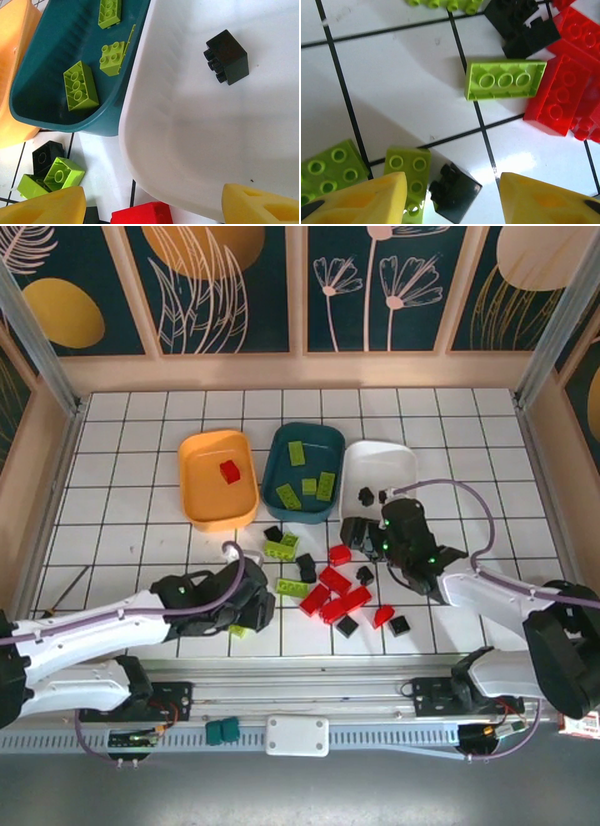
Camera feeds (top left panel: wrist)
Operator question: is the black lego at pixel (227, 57) on the right of the gripper? Yes or no? Answer: yes
Operator question: is the dark teal tub at pixel (48, 100) on the right of the gripper? Yes or no? Answer: no
Operator question: is the white tub at pixel (198, 125) on the right of the gripper? Yes or no? Answer: yes
In tool terms, how much left/right and up/down until the tool tip points at the red lego at pixel (143, 223)? Answer: 0.2 inches to the left and 2.4 inches down
In its own camera frame, must the tool tip rise or drop to point straight at the black lego at pixel (227, 57)? Answer: up
How far forward until the jaws are level with the black lego at pixel (227, 57)? Answer: 3.6 inches
The red lego at pixel (143, 223) — how far ahead of the fingertips along the approach axis? Answer: 1.2 inches
If we only count the gripper's forward direction, how far is the white tub at pixel (198, 125) from the fingertips? Answer: 3.6 inches
